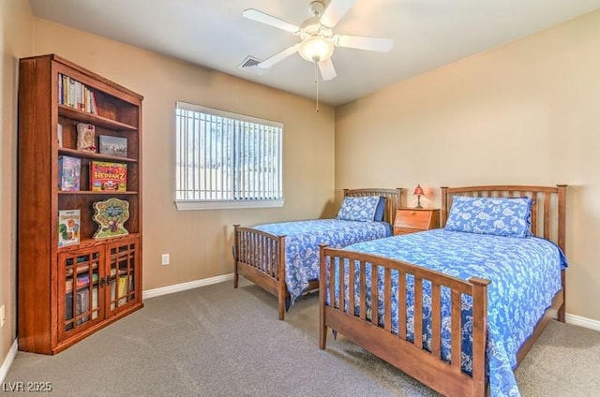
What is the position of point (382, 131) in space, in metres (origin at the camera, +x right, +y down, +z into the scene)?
(1.24, -1.00, 4.16)

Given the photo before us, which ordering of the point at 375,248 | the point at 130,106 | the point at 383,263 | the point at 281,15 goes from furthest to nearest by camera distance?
the point at 130,106 > the point at 281,15 > the point at 375,248 > the point at 383,263

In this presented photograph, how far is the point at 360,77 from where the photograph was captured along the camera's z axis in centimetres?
367

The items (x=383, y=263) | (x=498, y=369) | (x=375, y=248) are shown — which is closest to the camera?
(x=498, y=369)

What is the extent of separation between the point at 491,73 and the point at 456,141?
0.77m

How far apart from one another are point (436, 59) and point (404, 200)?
1.77m

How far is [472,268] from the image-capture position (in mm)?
1493

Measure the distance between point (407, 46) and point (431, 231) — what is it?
1.93 meters

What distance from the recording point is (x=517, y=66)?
2842mm

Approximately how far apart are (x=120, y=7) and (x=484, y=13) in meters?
3.05

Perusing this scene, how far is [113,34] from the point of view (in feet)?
8.87

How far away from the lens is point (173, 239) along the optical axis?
3221mm

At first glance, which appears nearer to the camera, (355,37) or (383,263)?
(383,263)

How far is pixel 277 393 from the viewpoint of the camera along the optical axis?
1.59 metres

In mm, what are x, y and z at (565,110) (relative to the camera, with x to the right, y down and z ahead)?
(2429, -810, 2551)

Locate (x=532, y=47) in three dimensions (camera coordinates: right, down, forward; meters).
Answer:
(2.28, -1.48, 2.73)

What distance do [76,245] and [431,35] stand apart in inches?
143

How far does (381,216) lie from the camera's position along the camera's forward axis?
3.95m

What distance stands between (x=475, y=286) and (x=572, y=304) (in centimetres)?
224

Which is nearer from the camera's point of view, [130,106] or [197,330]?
[197,330]

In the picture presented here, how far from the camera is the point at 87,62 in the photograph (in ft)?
8.81

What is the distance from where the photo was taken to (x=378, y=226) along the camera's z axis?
3648 mm

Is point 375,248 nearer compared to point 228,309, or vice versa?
point 375,248
